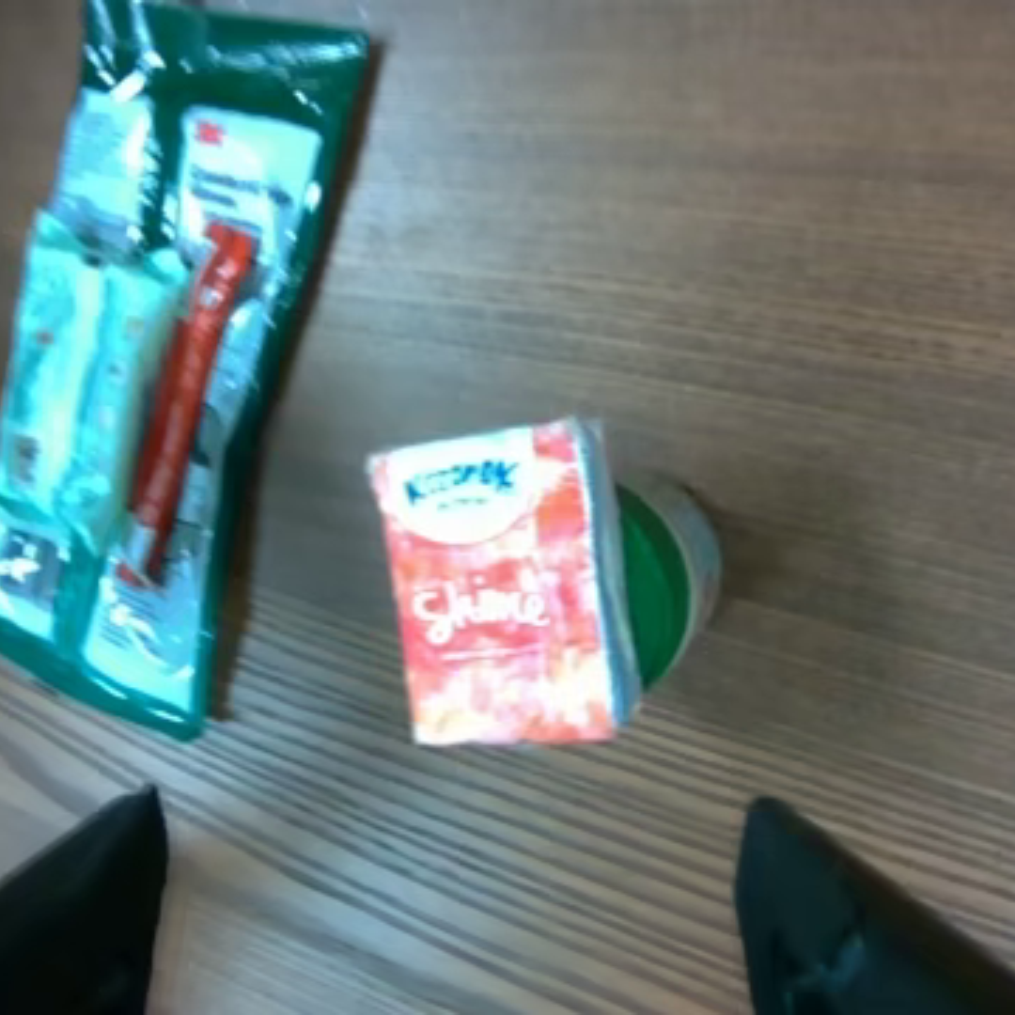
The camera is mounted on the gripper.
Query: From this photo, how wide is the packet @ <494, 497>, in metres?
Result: Approx. 0.054 m.
